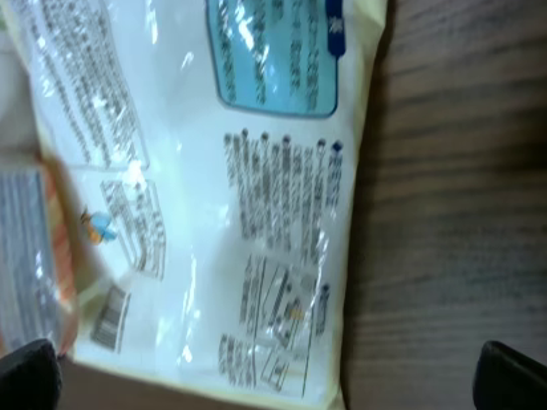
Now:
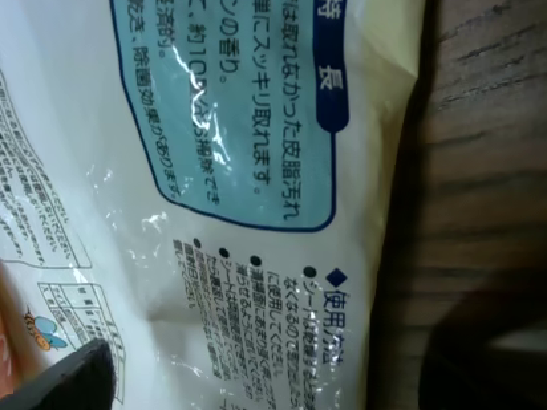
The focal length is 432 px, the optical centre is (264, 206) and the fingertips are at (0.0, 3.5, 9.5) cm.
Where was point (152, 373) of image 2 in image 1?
[189, 248]
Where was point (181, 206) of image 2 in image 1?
[235, 107]
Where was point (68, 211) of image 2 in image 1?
[139, 121]
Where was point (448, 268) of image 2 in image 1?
[400, 158]
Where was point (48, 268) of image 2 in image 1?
[111, 171]
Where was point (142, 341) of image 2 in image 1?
[189, 220]
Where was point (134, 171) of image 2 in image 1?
[205, 85]
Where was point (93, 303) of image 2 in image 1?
[144, 197]
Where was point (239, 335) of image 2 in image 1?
[269, 196]
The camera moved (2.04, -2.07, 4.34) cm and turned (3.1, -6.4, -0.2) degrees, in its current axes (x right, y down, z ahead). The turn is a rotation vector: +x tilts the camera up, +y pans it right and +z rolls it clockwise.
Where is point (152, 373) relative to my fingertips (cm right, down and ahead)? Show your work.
Same point in image 1: (189, 248)
Lens distortion: small
Without the rotation = (189, 248) rotated by (-3.1, 6.4, 0.2) degrees = (237, 271)
Disparity in y = 271 - 373 = -102 px
Pixels from centre = 271 - 206 = 65 px
Depth = (focal length * move down - pixels from centre * move ahead) / disparity = (432 * (-2.07) - 65 * 4.34) / (-102) = (-894.24 - 282.1) / (-102) = -1176.34 / (-102) = 11.5 cm
Right of the camera = (x - centre x) * depth / focal length = (152 - 264) * 11.5 / 432 = -3.0 cm
Down from the camera = (y - centre y) * depth / focal length = (373 - 206) * 11.5 / 432 = 4.4 cm
From the fingertips = (right, down, depth) - fingertips = (-3.0, 4.4, 11.5) - (0.0, 3.5, 9.5) = (-3.0, 0.9, 2.0) cm
Would the fingertips close on that exact spot? no
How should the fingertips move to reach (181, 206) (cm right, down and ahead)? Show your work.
Same point in image 1: (235, 107)
Lens distortion: small
Without the rotation = (235, 107) rotated by (-3.1, 6.4, 0.2) degrees = (284, 131)
Disparity in x = 284 - 181 = 103 px
Pixels from centre = 284 - 264 = 20 px
Depth = (focal length * move right - pixels from centre * move ahead) / disparity = (432 * 2.04 - 20 * 4.34) / 103 = (881.28 - 86.8) / 103 = 794.48 / 103 = 7.7 cm
Right of the camera = (x - centre x) * depth / focal length = (181 - 264) * 7.7 / 432 = -1.5 cm
Down from the camera = (y - centre y) * depth / focal length = (206 - 206) * 7.7 / 432 = 0.0 cm
From the fingertips = (right, down, depth) - fingertips = (-1.5, 0.0, 7.7) - (0.0, 3.5, 9.5) = (-1.5, -3.5, -1.8) cm
Would the fingertips close on that exact spot? no
